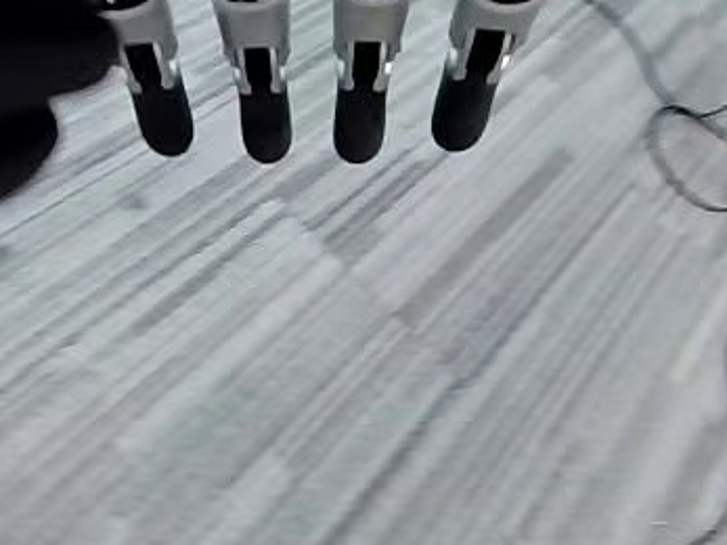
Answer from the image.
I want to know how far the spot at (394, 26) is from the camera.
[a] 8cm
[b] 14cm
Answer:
b
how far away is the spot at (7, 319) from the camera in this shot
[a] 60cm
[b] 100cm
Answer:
a
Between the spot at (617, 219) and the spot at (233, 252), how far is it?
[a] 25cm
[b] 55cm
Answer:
b
